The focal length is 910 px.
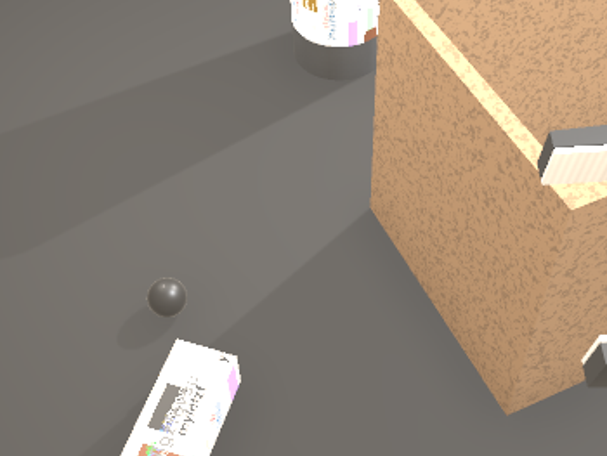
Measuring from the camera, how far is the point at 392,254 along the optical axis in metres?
0.701

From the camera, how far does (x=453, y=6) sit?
1.911 ft

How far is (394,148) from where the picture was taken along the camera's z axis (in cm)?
63.3

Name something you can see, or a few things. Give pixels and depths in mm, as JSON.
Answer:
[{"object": "ball", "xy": [167, 297], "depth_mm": 650}]

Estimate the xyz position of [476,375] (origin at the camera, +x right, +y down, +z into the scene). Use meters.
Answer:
(0.120, 0.102, 0.636)

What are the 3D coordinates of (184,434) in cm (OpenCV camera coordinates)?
(-7.5, 13.1, 57.6)

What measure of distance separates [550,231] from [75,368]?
355 mm

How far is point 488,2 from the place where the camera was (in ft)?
1.949

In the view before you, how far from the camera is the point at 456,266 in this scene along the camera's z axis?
1.981ft

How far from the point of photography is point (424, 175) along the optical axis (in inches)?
23.66

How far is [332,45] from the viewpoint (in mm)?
791

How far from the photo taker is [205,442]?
587mm
